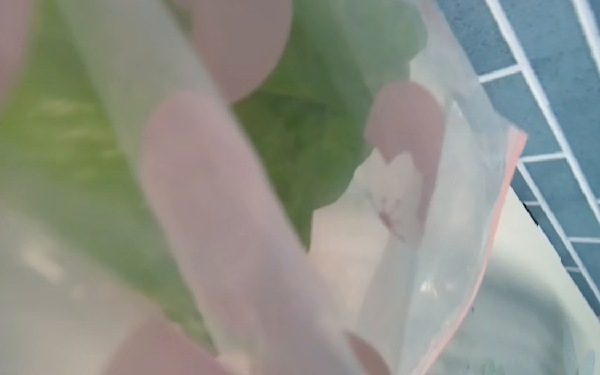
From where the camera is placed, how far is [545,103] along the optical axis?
240 mm

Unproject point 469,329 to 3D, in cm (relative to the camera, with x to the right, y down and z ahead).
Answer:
(12.6, 9.8, 25.9)

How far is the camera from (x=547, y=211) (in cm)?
32.3

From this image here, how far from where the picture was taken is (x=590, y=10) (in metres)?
0.184

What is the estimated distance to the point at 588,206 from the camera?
29.4cm

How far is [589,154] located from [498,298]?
126 mm

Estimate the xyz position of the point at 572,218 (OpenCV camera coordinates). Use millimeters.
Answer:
(249, 27, 314)

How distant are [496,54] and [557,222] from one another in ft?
0.616

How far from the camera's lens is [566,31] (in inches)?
7.80

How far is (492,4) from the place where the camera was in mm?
206

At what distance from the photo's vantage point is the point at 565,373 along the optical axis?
0.363 m

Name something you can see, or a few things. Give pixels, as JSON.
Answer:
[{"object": "pink zip strip", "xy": [499, 202]}]

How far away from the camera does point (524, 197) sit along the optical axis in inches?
12.69

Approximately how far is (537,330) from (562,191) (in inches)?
5.11
